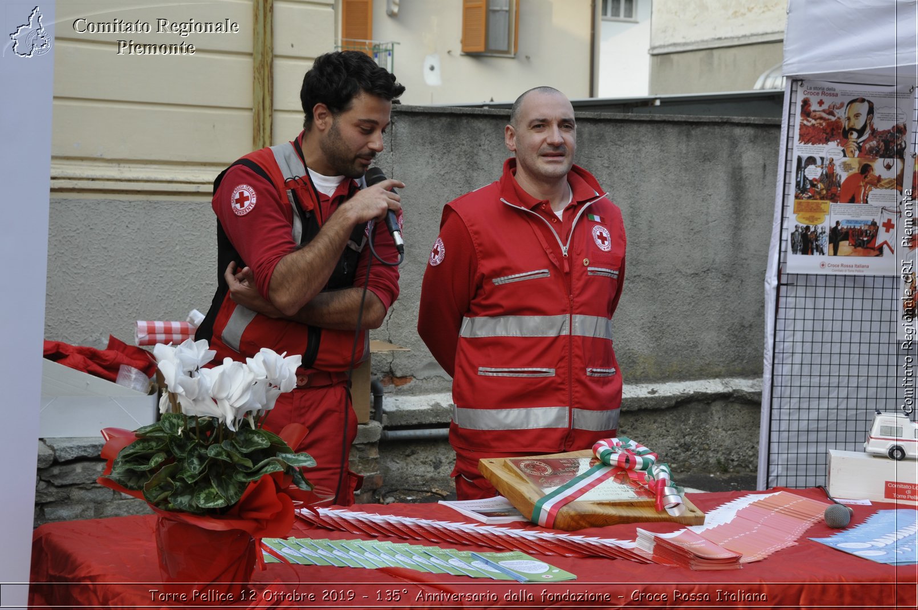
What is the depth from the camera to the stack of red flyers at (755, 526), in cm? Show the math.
Opposite edges: (701, 534), (826, 506)
Real size parallel to the image plane ≈ 35.1 cm
Apparent size = sqrt((826 - 701)^2 + (534 - 506)^2) = 128 px
Focal length ≈ 890 px
Distance = focal length * real size / apparent size = 890 * 35.1 / 128 = 244.1 cm
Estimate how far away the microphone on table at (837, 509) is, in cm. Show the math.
Opposite edges: (819, 487), (853, 514)
Real size parallel to the image plane ≈ 11.8 cm
Apparent size = sqrt((853 - 819)^2 + (514 - 487)^2) = 43 px
Distance = focal length * real size / apparent size = 890 * 11.8 / 43 = 244.2 cm
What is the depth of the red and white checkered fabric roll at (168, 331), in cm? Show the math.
Opposite edges: (134, 332), (195, 332)
Real size parallel to the image plane ≈ 26.4 cm
Apparent size = 195 - 134 = 61 px
Distance = focal length * real size / apparent size = 890 * 26.4 / 61 = 385.2 cm
